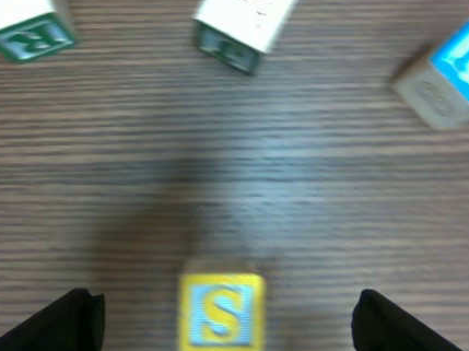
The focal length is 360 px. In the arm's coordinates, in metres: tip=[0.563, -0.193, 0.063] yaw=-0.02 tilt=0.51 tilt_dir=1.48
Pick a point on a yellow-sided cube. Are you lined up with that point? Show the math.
Yellow-sided cube: pixel (222, 287)
Spot straight below the gripper: (208, 282)
Error right in the picture ~ 0.005 m
Error up in the picture ~ -0.002 m
Picture right, in the arm's axes = (cos(yaw), sin(yaw)) = (cos(-0.02), sin(-0.02)) = (1.000, -0.020)
Picture up, in the arm's axes = (-sin(yaw), cos(yaw)) = (0.020, 1.000)
Move = error right * picture right + error up * picture up = 0.005 * (1.000, -0.020) + (-0.002) * (0.020, 1.000) = (0.005, -0.002) m
New position = tip + move = (0.563, -0.193) + (0.005, -0.002) = (0.568, -0.195) m
Distance to move = sqrt(0.005**2 + (-0.002)**2) = 0.005 m
Lined up (within 0.02 m)? 0.005 < 0.02, so yes
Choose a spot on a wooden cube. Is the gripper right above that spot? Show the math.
Wooden cube: pixel (458, 85)
Spot straight below the gripper: (208, 282)
Error right in the picture ~ 0.094 m
Error up in the picture ~ 0.074 m
Picture right, in the arm's axes = (cos(yaw), sin(yaw)) = (cos(-0.02), sin(-0.02)) = (1.000, -0.020)
Picture up, in the arm's axes = (-sin(yaw), cos(yaw)) = (0.020, 1.000)
Move = error right * picture right + error up * picture up = 0.094 * (1.000, -0.020) + 0.074 * (0.020, 1.000) = (0.095, 0.072) m
New position = tip + move = (0.563, -0.193) + (0.095, 0.072) = (0.658, -0.121) m
Distance to move = sqrt(0.095**2 + 0.072**2) = 0.119 m
Lined up (within 0.02 m)? 0.119 >= 0.02, so no
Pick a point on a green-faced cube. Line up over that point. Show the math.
Green-faced cube: pixel (242, 13)
Spot straight below the gripper: (208, 282)
Error right in the picture ~ 0.011 m
Error up in the picture ~ 0.099 m
Picture right, in the arm's axes = (cos(yaw), sin(yaw)) = (cos(-0.02), sin(-0.02)) = (1.000, -0.020)
Picture up, in the arm's axes = (-sin(yaw), cos(yaw)) = (0.020, 1.000)
Move = error right * picture right + error up * picture up = 0.011 * (1.000, -0.020) + 0.099 * (0.020, 1.000) = (0.013, 0.099) m
New position = tip + move = (0.563, -0.193) + (0.013, 0.099) = (0.576, -0.094) m
Distance to move = sqrt(0.013**2 + 0.099**2) = 0.100 m
Lined up already (within 0.02 m)? 0.100 >= 0.02, so no
